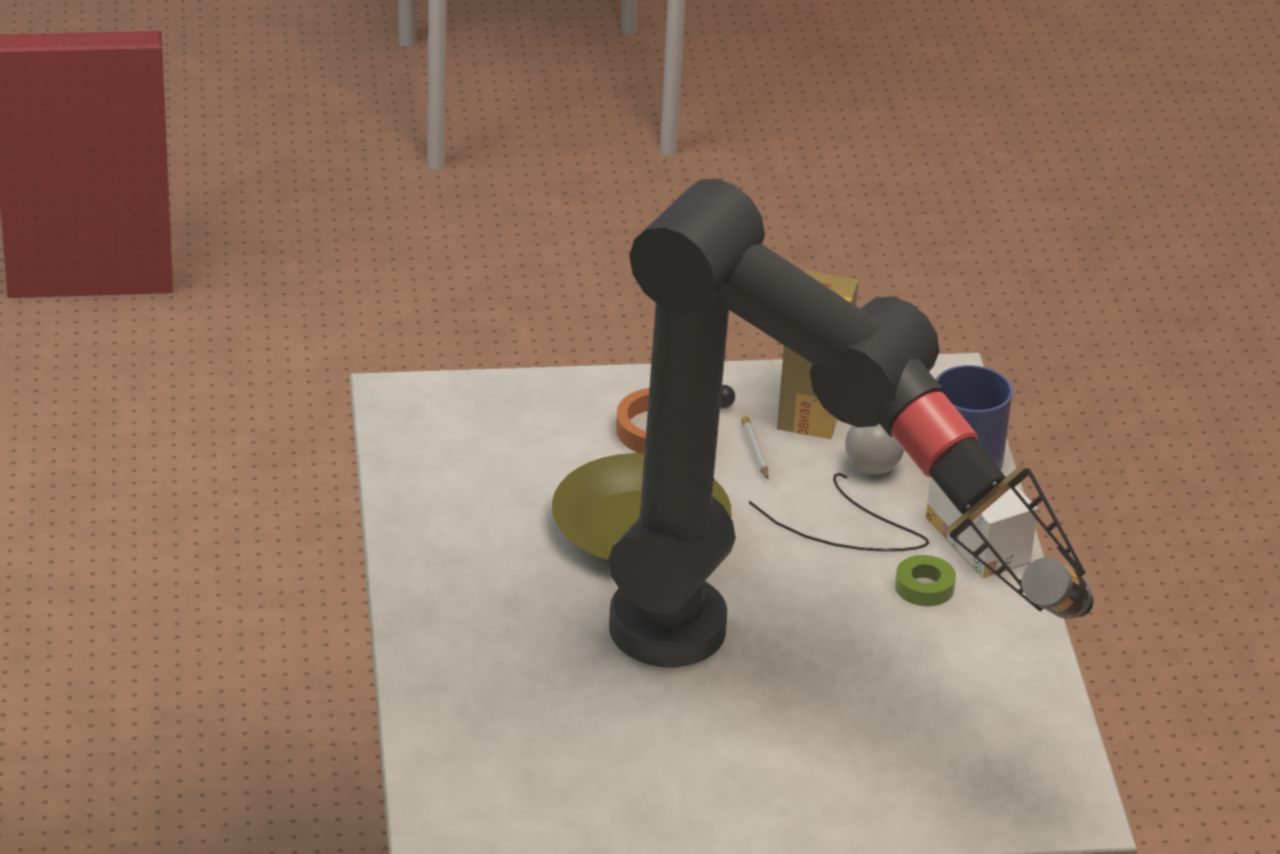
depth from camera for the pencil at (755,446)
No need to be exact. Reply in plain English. Maybe 13 ft.
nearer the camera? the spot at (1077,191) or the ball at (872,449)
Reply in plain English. That would be the ball at (872,449).
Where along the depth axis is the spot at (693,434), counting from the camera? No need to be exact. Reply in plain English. Somewhere near 12 ft.
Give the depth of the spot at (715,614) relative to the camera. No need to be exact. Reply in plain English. It's 12 ft away.
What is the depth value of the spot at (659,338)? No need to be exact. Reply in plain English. It's 12 ft away.
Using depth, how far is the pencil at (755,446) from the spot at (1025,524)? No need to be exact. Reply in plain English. About 1 ft.
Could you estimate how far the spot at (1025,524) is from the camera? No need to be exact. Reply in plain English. 13 ft from the camera.
